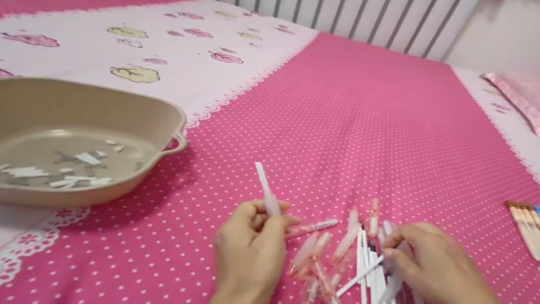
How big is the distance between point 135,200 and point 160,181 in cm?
4.0

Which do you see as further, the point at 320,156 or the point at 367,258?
the point at 320,156

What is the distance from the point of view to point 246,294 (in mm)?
219

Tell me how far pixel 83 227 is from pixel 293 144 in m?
0.304

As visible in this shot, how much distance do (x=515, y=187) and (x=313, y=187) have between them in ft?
1.352

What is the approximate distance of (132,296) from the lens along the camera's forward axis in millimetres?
282

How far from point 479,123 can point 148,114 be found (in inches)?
32.02

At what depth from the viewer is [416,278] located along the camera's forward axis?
0.790ft

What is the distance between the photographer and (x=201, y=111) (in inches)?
22.71

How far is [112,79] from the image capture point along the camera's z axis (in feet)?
2.064

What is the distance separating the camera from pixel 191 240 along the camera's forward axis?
13.12 inches

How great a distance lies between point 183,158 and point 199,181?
0.059m

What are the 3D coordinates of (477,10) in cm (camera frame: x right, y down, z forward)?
(97.5, -89.4, 129.2)

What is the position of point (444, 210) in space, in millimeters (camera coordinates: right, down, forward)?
(258, 116, 409)

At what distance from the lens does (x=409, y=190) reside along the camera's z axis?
0.445m

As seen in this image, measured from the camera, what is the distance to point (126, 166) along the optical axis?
427mm

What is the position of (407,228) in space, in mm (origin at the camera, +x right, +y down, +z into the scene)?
(143, 106, 295)

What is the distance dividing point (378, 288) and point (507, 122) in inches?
34.73

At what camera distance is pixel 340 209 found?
1.302 ft
